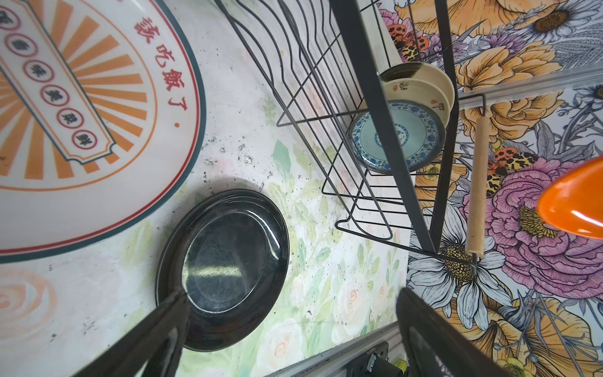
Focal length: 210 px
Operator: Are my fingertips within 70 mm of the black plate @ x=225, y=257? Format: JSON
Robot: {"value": false}
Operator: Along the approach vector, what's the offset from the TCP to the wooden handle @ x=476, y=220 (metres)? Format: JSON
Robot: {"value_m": 0.173}
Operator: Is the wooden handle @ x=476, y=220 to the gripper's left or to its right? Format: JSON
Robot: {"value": "right"}
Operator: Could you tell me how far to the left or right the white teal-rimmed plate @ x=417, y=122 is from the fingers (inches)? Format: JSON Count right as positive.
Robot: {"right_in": 8.1}
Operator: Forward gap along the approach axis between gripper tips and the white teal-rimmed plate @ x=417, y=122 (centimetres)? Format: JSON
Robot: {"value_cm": 28.2}
